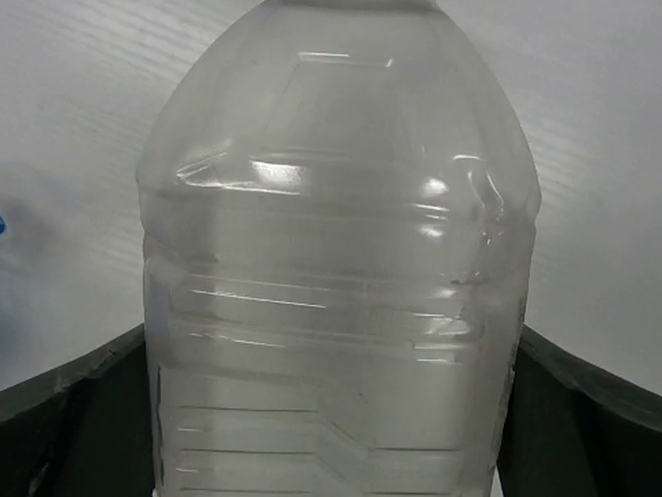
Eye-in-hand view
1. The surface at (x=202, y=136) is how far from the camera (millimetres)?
112 mm
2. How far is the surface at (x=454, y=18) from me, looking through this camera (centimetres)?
21.6 cm
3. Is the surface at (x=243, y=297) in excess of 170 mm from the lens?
no
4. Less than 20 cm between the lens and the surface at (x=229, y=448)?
yes
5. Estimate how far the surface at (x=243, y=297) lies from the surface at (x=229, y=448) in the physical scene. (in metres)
0.032 m
